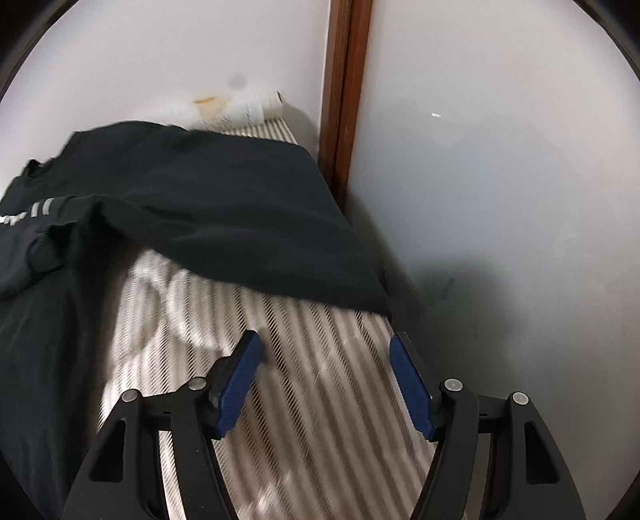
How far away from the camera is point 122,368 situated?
95 mm

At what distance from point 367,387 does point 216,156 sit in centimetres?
24.2

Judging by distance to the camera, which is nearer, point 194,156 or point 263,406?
point 263,406

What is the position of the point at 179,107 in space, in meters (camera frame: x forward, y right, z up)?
(0.271, -0.225, 0.255)

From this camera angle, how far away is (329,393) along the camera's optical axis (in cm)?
10.7

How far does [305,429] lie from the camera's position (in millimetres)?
96

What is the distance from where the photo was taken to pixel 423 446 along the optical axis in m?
0.094

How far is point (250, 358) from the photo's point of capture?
0.298ft

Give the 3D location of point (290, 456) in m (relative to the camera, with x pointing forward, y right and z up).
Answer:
(0.088, -0.015, -0.084)

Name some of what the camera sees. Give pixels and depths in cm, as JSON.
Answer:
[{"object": "rolled white cloth", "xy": [244, 109], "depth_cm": 28.4}]

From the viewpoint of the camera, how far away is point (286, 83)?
308 mm

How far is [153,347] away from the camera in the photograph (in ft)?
0.343

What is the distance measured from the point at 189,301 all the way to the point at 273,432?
8.5cm

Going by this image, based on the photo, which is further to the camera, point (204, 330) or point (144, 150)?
point (144, 150)

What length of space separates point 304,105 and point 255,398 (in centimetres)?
42.0

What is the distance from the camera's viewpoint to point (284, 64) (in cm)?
28.1

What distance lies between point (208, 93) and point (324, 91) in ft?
0.627

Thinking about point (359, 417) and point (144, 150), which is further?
point (144, 150)
